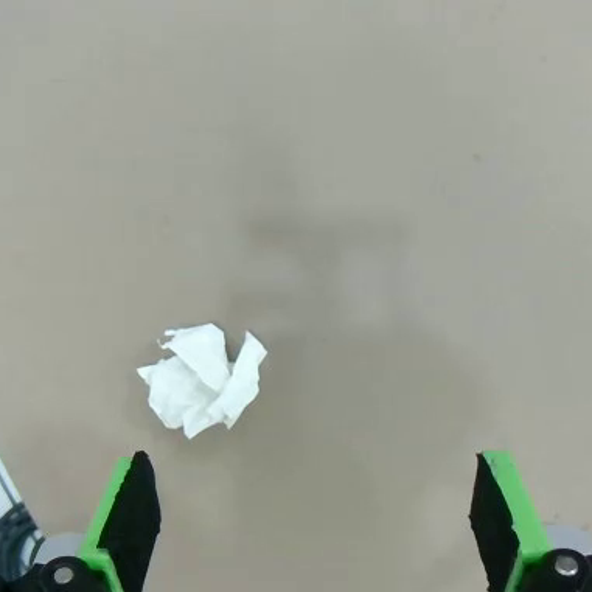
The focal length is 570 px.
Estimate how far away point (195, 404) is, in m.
0.261
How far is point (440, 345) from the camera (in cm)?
29.0
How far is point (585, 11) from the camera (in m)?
0.284
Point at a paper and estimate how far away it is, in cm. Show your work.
Pixel: (201, 392)
Edges: (165, 425), (225, 345)
Apparent span = √((225 − 165)² + (425 − 345)²) = 100 px
Physical span ≈ 4.9 cm
Depth = focal length × physical span ÷ apparent span = 570 × 4.9 ÷ 100 = 27.9 cm
